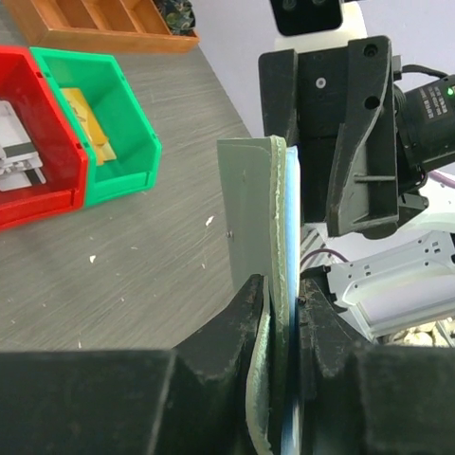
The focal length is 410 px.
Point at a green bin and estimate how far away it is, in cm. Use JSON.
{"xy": [88, 71], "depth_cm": 53.5}
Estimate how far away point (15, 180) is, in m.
0.452
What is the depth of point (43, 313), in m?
0.432
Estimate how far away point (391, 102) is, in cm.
22.3
